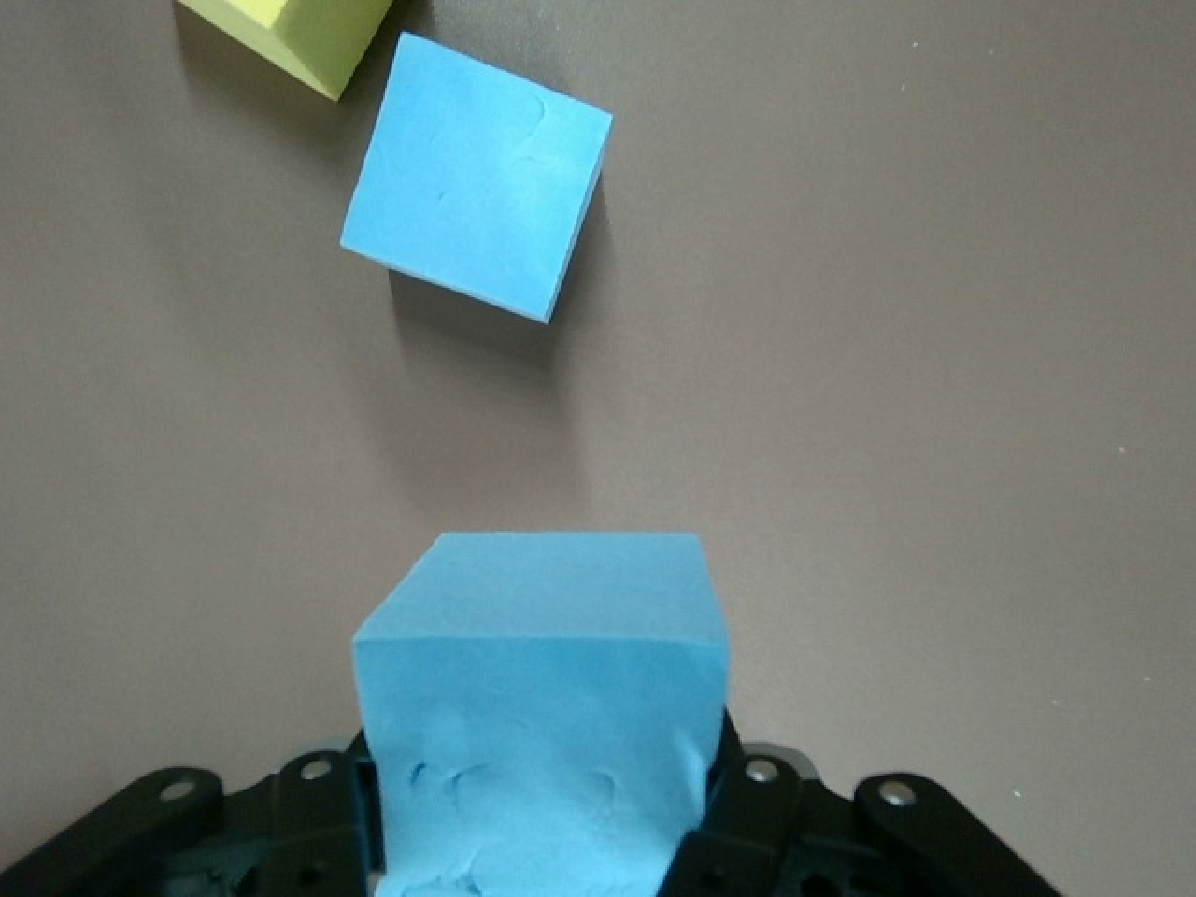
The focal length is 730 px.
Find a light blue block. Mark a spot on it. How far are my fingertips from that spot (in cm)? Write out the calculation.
Where the fingertips would meet: at (558, 730), depth ≈ 16.4 cm
Light blue block: at (542, 671), depth ≈ 11.4 cm
Forward = object depth - fingertip depth = 11.4 - 16.4 = -5.0 cm
Right of the fingertips ≈ 0.1 cm
Down from the fingertips ≈ -2.8 cm
Distance = √(forward² + right² + down²) = √((-5.0)² + 0.1² + (-2.8)²) = 5.7 cm
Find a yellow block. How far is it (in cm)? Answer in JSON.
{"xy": [318, 38], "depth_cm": 21.3}
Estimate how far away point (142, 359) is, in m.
0.257
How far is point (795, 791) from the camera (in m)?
0.109
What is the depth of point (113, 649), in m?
0.272
